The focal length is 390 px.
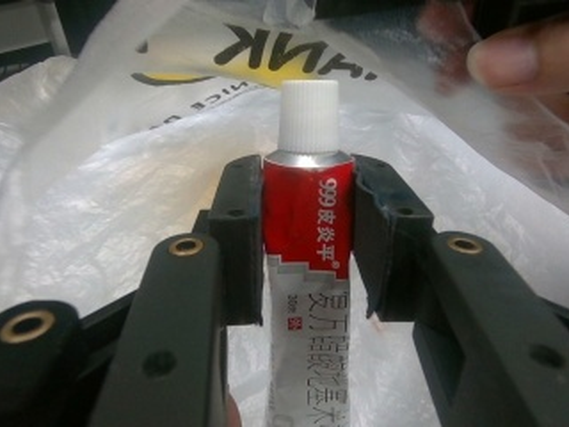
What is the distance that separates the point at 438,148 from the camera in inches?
13.03

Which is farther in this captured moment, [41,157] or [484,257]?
[41,157]

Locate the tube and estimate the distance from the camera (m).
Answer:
[306,232], 0.098 m

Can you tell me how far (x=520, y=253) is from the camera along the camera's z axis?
25.5cm

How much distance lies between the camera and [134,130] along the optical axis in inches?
12.24

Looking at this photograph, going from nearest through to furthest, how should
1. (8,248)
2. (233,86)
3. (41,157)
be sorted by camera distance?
(8,248) < (41,157) < (233,86)

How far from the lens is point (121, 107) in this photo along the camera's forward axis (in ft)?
1.057

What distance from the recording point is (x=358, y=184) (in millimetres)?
96

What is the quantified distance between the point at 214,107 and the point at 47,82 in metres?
0.130

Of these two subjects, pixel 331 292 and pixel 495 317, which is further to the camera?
pixel 331 292

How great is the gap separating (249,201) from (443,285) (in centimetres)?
4.3

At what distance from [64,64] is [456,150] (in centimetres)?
32.9

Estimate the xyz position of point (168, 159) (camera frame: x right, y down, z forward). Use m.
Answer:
(-0.089, -0.042, 0.295)

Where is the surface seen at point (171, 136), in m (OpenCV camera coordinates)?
(-0.092, -0.063, 0.313)

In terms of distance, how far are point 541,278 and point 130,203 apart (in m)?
0.271

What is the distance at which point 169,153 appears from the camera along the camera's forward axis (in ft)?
0.983

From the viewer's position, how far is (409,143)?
1.102 feet

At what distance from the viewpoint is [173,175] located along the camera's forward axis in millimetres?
283
